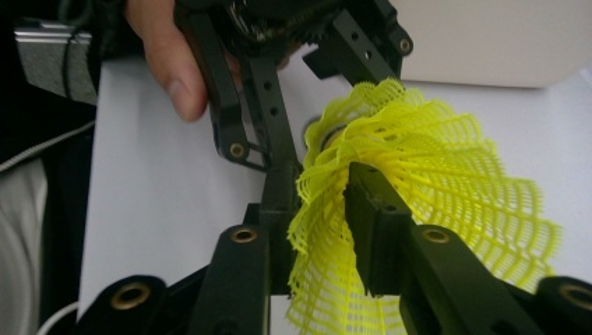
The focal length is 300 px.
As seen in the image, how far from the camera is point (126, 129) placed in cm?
19.0

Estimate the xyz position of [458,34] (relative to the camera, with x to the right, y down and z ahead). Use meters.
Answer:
(0.116, -0.095, 0.213)

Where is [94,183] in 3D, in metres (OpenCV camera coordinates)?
(-0.114, 0.009, 0.171)

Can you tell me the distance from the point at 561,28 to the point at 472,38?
66 mm

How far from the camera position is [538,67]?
0.257 meters

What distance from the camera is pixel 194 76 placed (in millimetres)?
113

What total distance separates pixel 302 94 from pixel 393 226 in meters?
0.174

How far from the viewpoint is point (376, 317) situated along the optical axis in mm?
93

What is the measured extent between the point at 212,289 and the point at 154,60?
96 millimetres

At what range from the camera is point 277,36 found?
114mm

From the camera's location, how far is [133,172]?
17.8cm

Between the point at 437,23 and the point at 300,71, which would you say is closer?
the point at 437,23

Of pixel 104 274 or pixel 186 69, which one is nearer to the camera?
pixel 186 69

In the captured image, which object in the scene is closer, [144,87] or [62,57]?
[144,87]

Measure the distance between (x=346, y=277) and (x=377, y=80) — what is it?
0.085 m

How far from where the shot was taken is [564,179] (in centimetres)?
24.6

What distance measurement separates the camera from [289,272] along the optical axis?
0.075 metres
